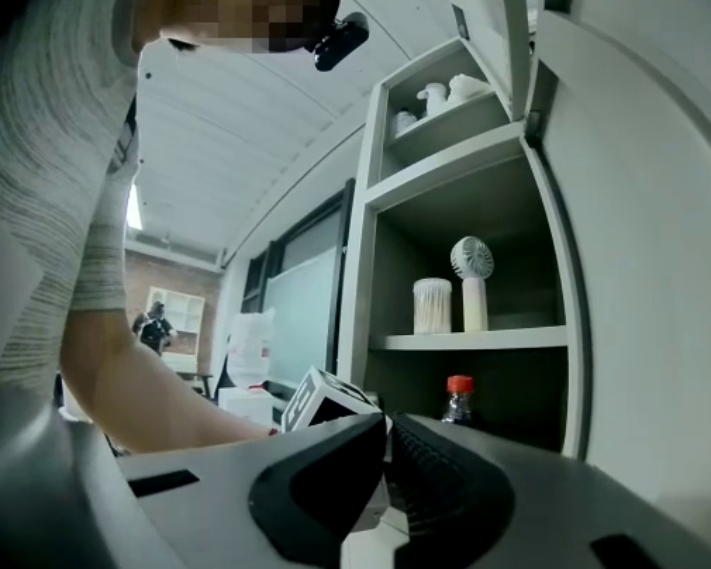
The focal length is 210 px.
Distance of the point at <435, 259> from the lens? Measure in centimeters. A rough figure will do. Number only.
55

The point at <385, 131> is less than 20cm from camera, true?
no

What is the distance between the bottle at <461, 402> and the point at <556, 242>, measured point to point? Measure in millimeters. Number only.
184

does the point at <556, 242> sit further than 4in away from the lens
yes

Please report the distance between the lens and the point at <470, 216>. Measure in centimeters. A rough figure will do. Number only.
35

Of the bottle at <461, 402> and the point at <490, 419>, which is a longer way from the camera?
point at <490, 419>

